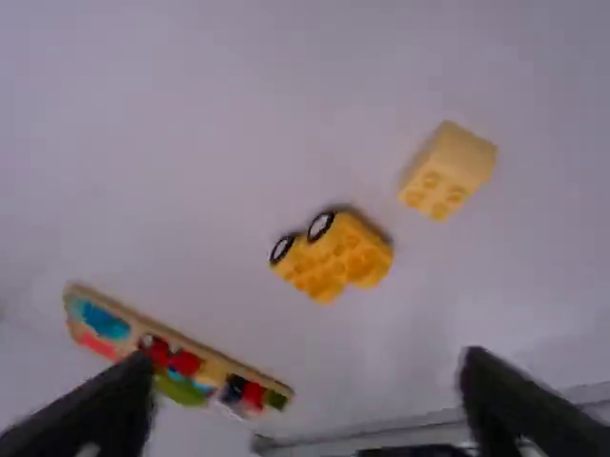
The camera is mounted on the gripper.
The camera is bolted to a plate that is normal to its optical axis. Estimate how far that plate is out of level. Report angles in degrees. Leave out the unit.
50
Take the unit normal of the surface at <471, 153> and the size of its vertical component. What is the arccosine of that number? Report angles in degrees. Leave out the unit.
58
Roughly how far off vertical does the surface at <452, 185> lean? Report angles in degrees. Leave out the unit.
87
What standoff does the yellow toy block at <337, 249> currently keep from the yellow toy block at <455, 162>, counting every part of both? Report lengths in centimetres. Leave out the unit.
4
